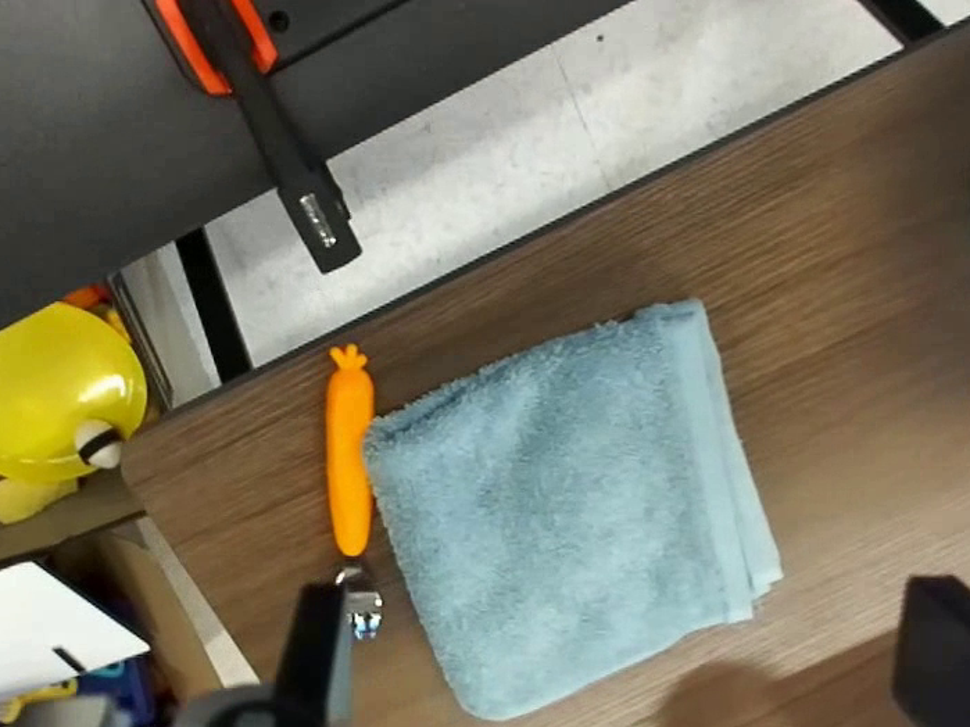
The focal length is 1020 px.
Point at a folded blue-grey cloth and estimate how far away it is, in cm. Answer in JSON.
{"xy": [564, 515], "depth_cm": 45.4}
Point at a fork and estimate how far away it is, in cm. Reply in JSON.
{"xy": [350, 459], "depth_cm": 43.8}
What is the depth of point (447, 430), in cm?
42.8
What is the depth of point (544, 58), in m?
1.045
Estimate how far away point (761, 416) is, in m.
0.488
